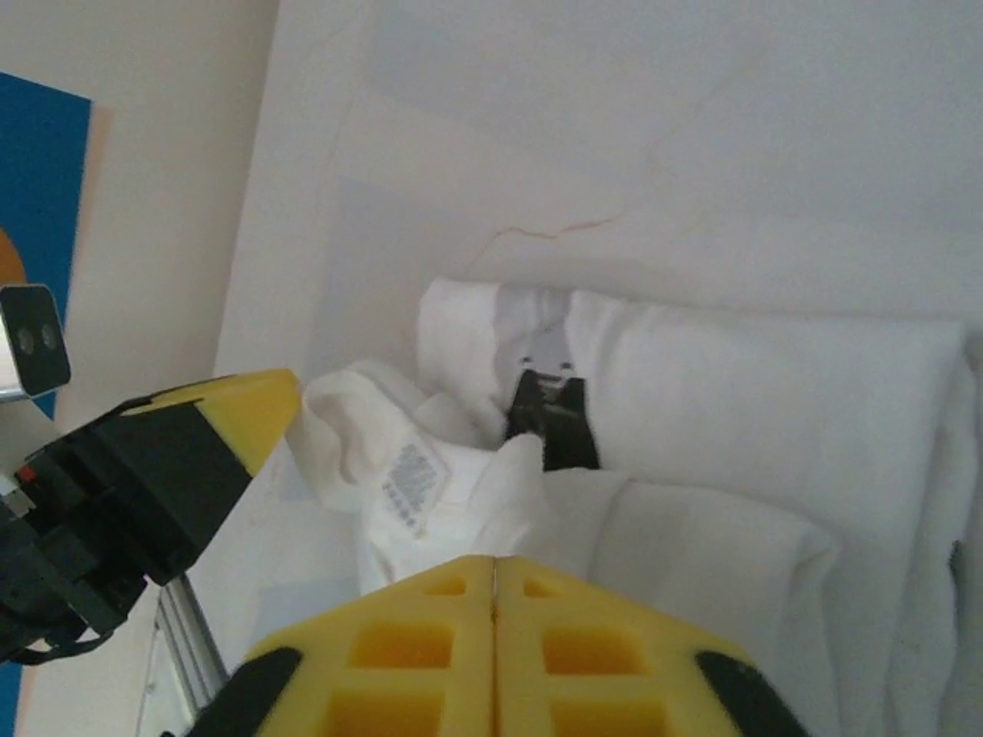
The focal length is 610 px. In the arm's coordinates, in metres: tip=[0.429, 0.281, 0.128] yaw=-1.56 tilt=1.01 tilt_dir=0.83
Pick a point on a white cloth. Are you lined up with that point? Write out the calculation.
White cloth: at (810, 415)
Where the gripper would land if it went straight down: (742, 541)
Gap right in the picture ≈ 0.010 m
Gap up in the picture ≈ 0.031 m
Picture right, in the arm's axes = (cos(yaw), sin(yaw)) = (cos(-1.56), sin(-1.56)) = (0.011, -1.000)
Picture up, in the arm's axes = (-sin(yaw), cos(yaw)) = (1.000, 0.011)
Move = gap right * picture right + gap up * picture up = 0.010 * (0.011, -1.000) + 0.031 * (1.000, 0.011) = (0.031, -0.010) m
Target = tip + move = (0.429, 0.281) + (0.031, -0.010) = (0.460, 0.271) m
Distance to move = sqrt(0.031^2 + (-0.010)^2) = 0.033 m
Lined up (within 0.02 m)? 0.033 >= 0.02, so no
